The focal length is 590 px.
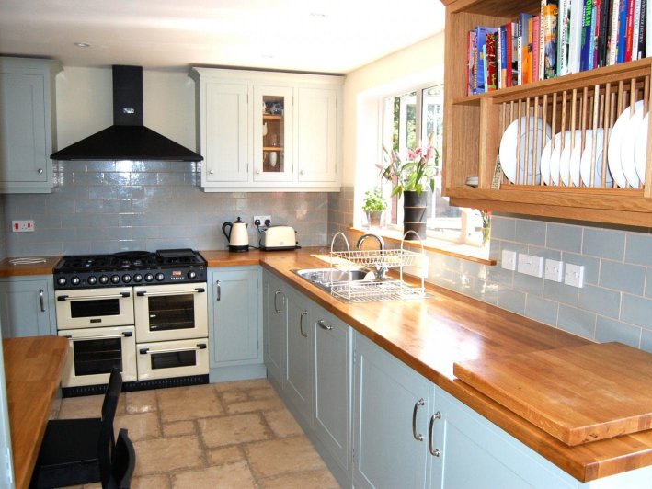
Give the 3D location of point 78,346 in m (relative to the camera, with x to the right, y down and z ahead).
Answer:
(-1.71, 0.71, 4.09)

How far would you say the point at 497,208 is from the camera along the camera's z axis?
223 cm

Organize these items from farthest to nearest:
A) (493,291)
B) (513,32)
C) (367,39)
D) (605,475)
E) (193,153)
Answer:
(193,153), (367,39), (493,291), (513,32), (605,475)

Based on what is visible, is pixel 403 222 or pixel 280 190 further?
pixel 280 190

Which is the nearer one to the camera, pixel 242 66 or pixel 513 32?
pixel 513 32

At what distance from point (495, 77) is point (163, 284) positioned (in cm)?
276

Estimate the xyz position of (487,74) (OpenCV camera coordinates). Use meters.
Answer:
(0.64, -0.67, 2.33)

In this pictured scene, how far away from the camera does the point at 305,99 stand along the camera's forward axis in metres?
4.67

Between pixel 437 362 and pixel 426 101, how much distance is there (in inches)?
91.1

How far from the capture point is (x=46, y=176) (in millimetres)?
4195

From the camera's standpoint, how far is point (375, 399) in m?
2.50

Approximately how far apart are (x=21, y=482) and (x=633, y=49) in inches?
74.9

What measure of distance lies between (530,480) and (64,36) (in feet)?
11.1

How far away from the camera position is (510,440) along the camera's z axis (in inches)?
64.8

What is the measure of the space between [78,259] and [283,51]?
211cm

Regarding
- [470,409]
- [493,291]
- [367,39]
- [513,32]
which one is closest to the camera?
[470,409]

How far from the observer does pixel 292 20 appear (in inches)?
123

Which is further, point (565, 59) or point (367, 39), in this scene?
point (367, 39)

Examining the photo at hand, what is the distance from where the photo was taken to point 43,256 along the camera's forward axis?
446 centimetres

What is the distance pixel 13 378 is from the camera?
208cm

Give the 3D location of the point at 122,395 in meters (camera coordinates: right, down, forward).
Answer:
(-1.43, 1.06, 4.17)

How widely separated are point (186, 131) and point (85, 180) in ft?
2.82

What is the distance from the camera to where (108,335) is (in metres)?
4.11
